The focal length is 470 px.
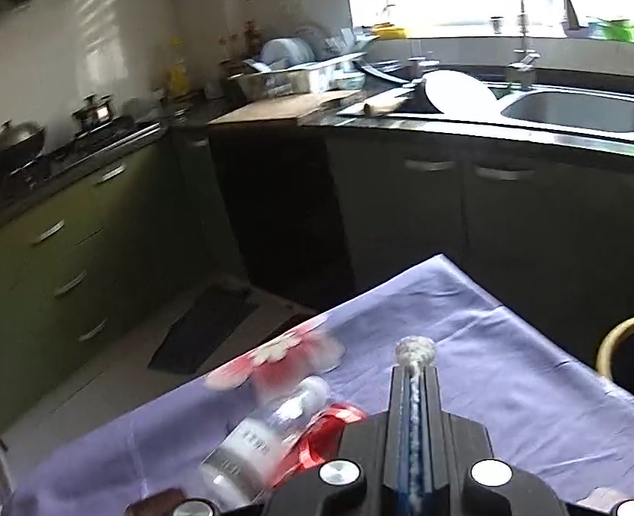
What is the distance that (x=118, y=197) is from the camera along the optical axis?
1722mm

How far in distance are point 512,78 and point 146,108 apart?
1.648m

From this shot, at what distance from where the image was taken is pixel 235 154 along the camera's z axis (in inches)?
60.62

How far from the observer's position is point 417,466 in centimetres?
8.5

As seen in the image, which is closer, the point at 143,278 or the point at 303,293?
the point at 303,293

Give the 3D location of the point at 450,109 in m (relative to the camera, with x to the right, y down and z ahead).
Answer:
(0.319, -0.368, 1.071)

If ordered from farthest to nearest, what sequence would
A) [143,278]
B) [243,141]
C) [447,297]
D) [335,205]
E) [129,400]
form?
[143,278], [129,400], [243,141], [335,205], [447,297]

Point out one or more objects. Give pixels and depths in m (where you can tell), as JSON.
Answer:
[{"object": "clear bottle", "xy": [265, 446]}, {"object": "purple floral table", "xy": [491, 348], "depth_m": 0.487}]

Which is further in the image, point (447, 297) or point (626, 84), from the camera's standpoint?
point (626, 84)

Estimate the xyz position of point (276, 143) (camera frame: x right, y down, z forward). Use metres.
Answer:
(-0.128, -0.340, 1.363)

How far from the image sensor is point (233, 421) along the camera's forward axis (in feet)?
1.601

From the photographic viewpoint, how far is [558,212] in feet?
2.744

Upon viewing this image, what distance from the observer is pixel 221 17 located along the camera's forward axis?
194.8cm

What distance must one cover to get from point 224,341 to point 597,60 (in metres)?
1.637

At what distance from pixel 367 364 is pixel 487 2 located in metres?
1.327

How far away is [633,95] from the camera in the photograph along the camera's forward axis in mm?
988

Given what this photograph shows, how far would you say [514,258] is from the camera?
0.977 m

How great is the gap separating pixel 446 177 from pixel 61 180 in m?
1.373
